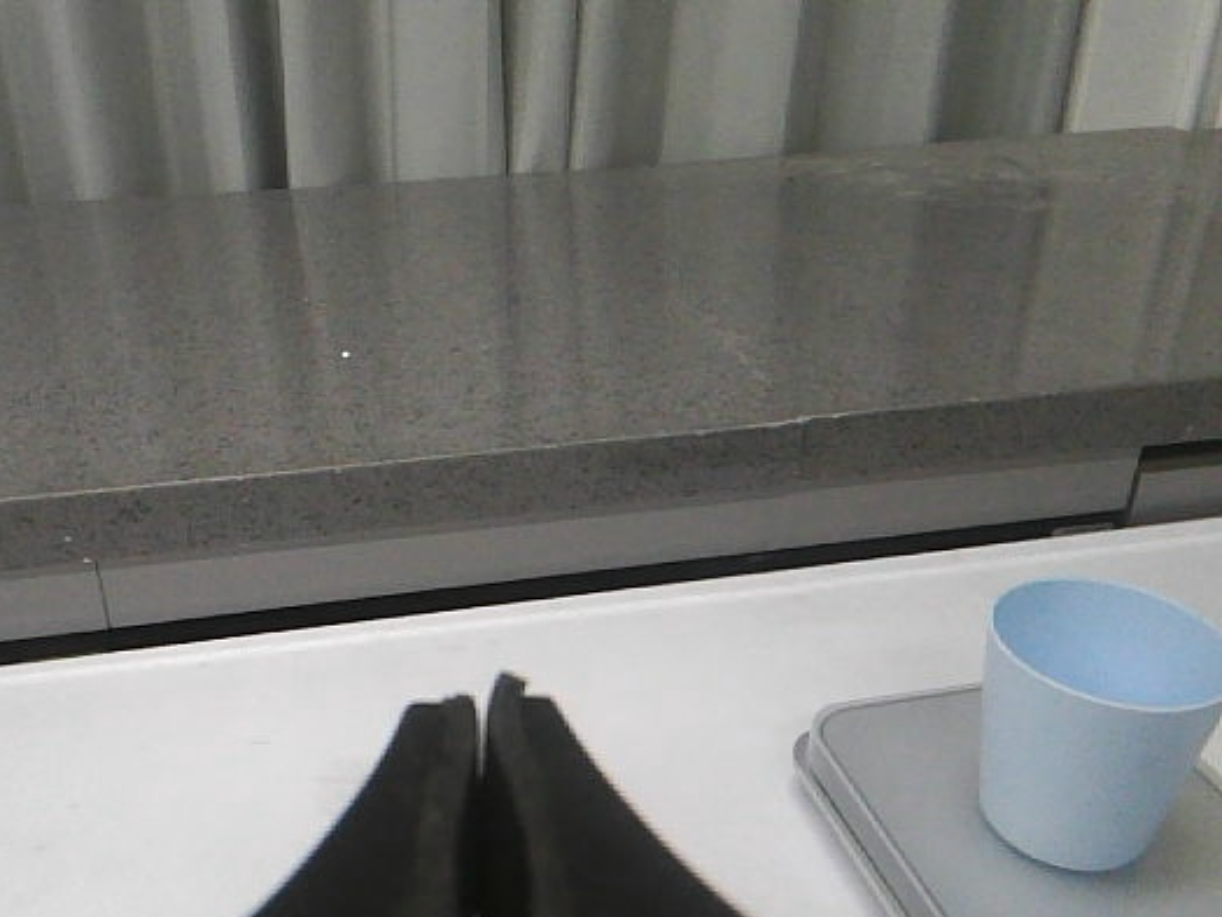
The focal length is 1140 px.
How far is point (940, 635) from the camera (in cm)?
59.7
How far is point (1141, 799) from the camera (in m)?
0.38
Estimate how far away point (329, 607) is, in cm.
62.0
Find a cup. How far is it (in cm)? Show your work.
Position in the image: (1099, 670)
Edges: (1095, 870), (1106, 583)
Span in the image = √((1106 - 1095)² + (870 - 583)²) = 287 px
Real span ≈ 10.0 cm
Depth = focal length · real span / span in the image = 1140 · 10.0 / 287 = 39.7 cm
